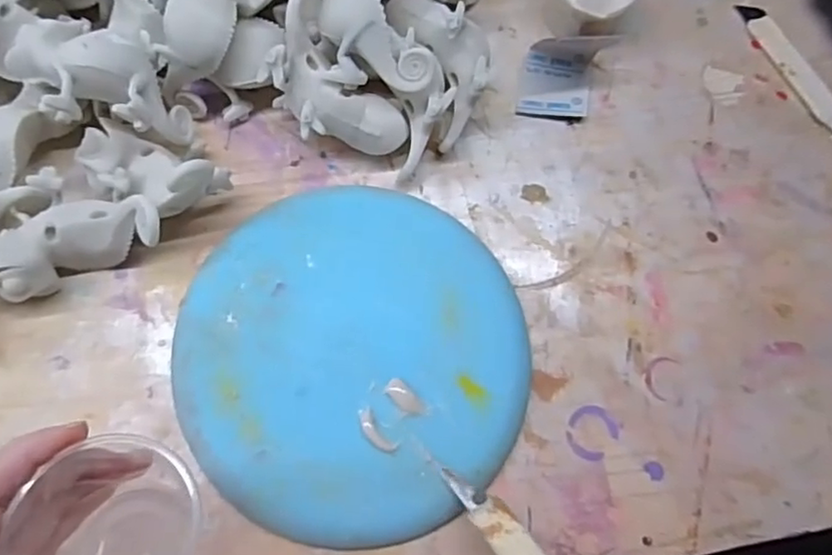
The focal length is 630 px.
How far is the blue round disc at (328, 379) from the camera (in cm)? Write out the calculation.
Opposite edges: (348, 187), (348, 551)
Physical size ≈ 19.0 cm
Apparent size = 551 - 187 = 364 px
Distance from the camera = focal length × physical size / apparent size = 630 × 19.0 / 364 = 32.9 cm
